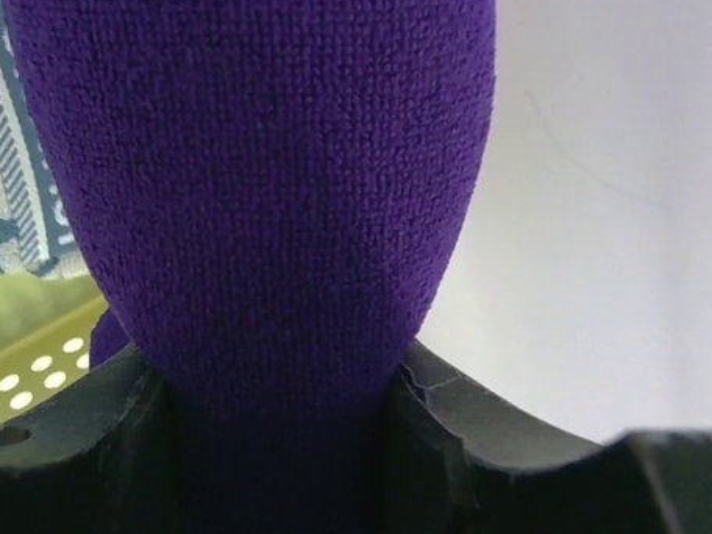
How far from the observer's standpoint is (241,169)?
7.2 cm

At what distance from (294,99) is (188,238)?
21 mm

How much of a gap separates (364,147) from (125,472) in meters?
0.043

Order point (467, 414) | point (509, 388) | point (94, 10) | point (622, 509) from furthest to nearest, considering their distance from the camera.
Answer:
point (509, 388), point (467, 414), point (94, 10), point (622, 509)

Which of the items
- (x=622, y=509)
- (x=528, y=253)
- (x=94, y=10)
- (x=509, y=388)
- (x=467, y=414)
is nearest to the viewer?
(x=622, y=509)

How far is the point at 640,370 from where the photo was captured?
0.960 ft

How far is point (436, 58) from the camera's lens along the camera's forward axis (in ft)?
0.237

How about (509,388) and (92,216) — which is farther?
(509,388)

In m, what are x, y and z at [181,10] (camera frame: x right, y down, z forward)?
(-0.017, -0.025, 0.063)

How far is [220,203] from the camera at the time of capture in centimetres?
7.5

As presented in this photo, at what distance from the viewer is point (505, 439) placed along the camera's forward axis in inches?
2.94

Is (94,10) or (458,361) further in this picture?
(458,361)

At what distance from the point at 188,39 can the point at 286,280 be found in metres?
0.030

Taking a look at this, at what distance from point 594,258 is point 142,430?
231 mm

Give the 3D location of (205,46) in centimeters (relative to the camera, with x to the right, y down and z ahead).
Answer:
(-1.5, -2.2, 6.5)

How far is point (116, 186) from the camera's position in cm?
7.5

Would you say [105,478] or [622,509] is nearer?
[622,509]

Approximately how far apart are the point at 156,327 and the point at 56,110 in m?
0.030

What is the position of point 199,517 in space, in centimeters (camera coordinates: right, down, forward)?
(-2.5, 4.0, 10.7)

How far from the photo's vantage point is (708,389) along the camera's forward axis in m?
0.274

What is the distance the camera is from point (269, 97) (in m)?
0.068

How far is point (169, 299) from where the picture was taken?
0.272 ft

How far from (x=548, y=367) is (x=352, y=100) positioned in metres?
0.284
